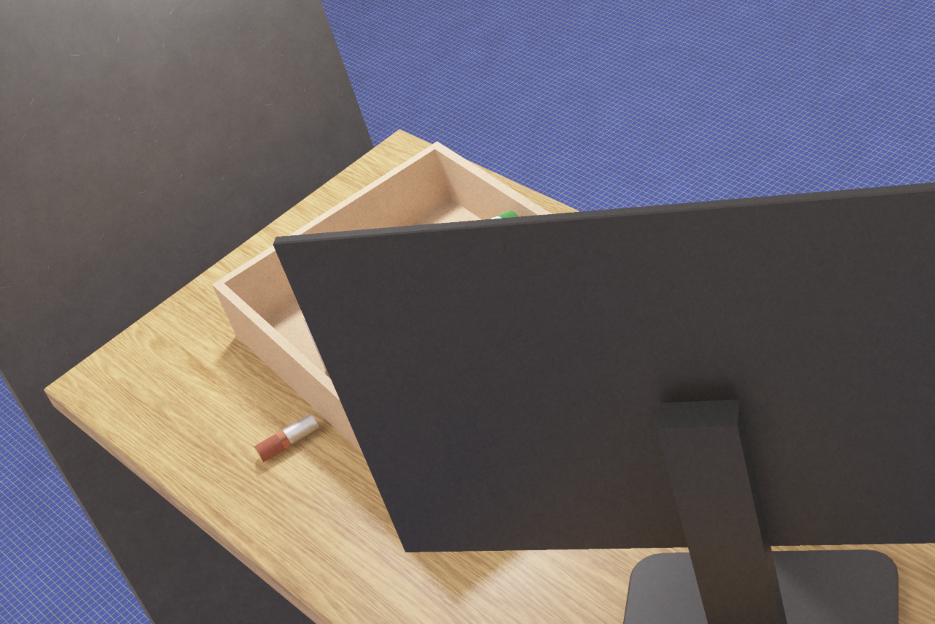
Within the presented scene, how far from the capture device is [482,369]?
1.16m

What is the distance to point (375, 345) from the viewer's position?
3.817ft

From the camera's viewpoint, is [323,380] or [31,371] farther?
[31,371]

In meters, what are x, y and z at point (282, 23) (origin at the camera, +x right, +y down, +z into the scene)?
(-0.220, -0.343, 1.959)

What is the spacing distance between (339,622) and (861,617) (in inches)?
17.70

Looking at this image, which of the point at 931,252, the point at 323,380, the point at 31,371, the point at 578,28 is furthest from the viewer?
the point at 578,28

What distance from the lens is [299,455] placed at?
1618mm

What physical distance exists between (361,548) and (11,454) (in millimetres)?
1716

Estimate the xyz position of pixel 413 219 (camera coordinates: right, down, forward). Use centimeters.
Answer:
(-6.1, -10.4, 184.6)

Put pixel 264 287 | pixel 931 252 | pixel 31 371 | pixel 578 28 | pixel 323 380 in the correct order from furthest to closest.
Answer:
pixel 578 28
pixel 31 371
pixel 264 287
pixel 323 380
pixel 931 252

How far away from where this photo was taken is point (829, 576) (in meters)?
1.33

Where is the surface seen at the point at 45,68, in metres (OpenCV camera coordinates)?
(-0.455, -0.263, 1.776)

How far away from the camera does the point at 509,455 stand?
121.6 centimetres

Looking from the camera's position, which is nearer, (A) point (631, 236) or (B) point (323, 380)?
(A) point (631, 236)

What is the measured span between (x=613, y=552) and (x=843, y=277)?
46.2 centimetres

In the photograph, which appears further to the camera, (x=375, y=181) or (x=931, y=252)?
(x=375, y=181)

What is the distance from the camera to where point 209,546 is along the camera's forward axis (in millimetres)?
2189

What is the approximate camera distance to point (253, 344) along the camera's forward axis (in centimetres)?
173.4

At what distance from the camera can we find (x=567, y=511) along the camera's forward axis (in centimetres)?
124.7

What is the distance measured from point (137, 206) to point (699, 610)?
891 millimetres

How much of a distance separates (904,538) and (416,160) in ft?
2.61

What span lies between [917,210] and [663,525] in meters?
0.35

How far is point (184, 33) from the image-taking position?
1875 mm
